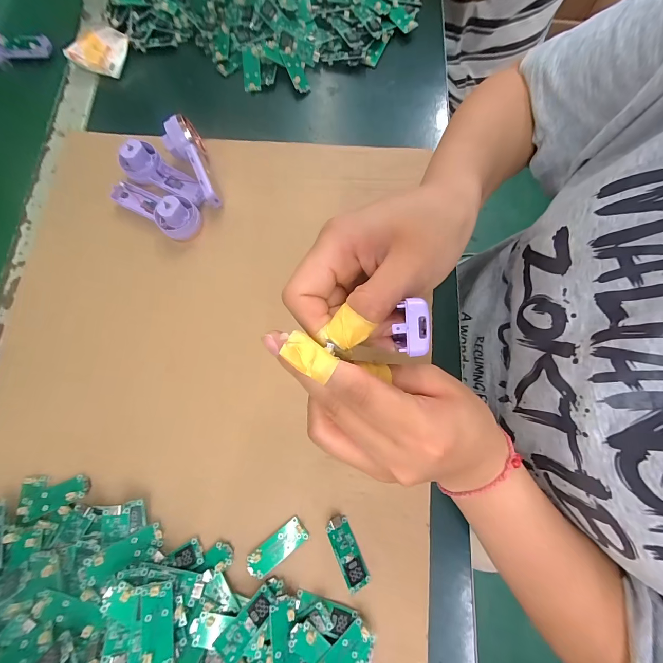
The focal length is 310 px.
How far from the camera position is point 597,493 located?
172 millimetres

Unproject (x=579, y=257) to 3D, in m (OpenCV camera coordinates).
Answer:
(0.156, -0.047, 0.194)

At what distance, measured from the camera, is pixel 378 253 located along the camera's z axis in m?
0.152

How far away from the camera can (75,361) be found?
29.7 centimetres

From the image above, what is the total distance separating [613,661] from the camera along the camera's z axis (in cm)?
18.1

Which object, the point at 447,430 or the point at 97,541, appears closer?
the point at 447,430

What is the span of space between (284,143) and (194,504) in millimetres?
355

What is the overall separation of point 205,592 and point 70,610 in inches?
3.51

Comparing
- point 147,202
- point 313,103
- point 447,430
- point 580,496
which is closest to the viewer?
point 447,430

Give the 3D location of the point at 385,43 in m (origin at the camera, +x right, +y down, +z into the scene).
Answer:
(0.063, -0.338, 0.365)

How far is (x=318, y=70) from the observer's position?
0.362m

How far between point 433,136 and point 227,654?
48.3 centimetres

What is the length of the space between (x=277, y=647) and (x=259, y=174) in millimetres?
402

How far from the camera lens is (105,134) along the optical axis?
34.5 cm

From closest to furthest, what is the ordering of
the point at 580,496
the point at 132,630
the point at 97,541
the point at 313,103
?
1. the point at 580,496
2. the point at 132,630
3. the point at 97,541
4. the point at 313,103

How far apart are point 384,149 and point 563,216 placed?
190 millimetres

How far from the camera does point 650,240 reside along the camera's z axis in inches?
6.42

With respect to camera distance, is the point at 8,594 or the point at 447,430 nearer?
the point at 447,430

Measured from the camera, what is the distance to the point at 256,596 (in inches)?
9.05

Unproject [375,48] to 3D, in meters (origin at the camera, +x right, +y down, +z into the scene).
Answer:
(0.052, -0.330, 0.361)

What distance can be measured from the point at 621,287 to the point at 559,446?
10.1 centimetres

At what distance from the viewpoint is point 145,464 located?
0.267 metres

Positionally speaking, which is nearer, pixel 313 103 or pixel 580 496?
pixel 580 496
